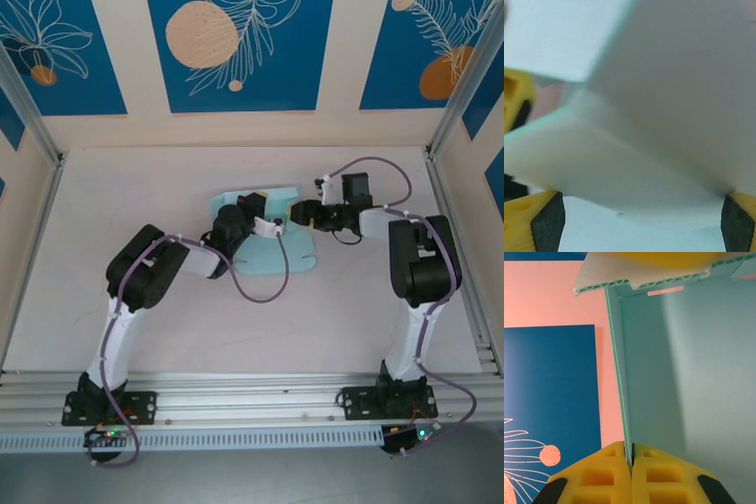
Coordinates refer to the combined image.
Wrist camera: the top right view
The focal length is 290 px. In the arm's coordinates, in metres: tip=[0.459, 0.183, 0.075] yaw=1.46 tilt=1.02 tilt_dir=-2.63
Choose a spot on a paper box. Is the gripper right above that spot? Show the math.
Paper box: at (698, 73)
Going straight down, the gripper lands at: (642, 206)
Error right in the image ~ 0.036 m
Error up in the image ~ 0.030 m
Image right, in the arm's axes = (cos(yaw), sin(yaw)) = (cos(1.46), sin(1.46)) = (0.111, 0.994)
Image up, in the arm's axes = (-sin(yaw), cos(yaw)) = (-0.994, 0.111)
Move = error right * image right + error up * image up = 0.036 * (0.111, 0.994) + 0.030 * (-0.994, 0.111) = (-0.026, 0.039) m
Goal = tip + move = (0.459, 0.183) + (-0.026, 0.039) = (0.433, 0.222) m
Distance to move = sqrt((-0.026)**2 + 0.039**2) = 0.047 m
Lined up (within 0.02 m)? 0.047 >= 0.02, so no
